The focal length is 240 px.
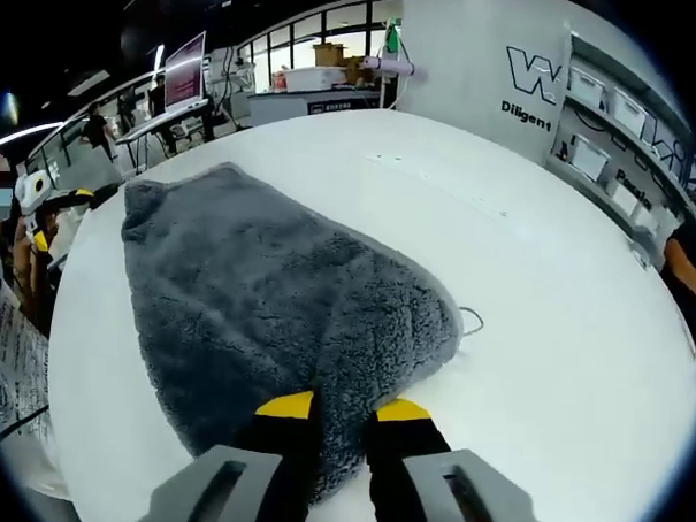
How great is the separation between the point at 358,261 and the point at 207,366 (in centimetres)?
11.6

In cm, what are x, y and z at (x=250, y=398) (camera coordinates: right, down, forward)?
(-4.9, 6.9, 10.1)

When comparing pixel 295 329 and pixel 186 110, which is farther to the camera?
pixel 186 110

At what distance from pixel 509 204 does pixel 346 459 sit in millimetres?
402

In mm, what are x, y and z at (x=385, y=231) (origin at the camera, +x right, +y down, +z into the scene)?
(38, -30, 243)

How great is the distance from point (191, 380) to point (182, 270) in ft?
0.324

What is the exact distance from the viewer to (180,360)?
11.1 cm

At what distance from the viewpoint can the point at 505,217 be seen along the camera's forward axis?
0.288 metres

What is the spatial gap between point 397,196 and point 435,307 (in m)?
0.206

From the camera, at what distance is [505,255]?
227 mm

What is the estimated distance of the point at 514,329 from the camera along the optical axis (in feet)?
0.530

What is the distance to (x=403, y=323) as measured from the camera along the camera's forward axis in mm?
119

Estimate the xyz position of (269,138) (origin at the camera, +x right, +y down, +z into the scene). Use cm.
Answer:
(-18.8, -30.4, 51.8)

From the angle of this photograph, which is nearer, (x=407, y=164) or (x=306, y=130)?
(x=407, y=164)

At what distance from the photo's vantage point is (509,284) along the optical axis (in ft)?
0.648

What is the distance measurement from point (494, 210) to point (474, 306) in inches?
7.64

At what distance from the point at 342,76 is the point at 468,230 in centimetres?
254.0

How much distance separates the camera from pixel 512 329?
0.530 feet

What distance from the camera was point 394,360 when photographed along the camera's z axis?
0.103 metres

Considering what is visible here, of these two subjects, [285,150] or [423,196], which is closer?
[423,196]

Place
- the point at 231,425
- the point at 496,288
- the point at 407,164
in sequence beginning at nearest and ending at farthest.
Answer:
the point at 231,425 < the point at 496,288 < the point at 407,164

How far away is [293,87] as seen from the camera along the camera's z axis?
177.7cm

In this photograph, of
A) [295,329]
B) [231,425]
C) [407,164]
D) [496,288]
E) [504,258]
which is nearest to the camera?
[231,425]
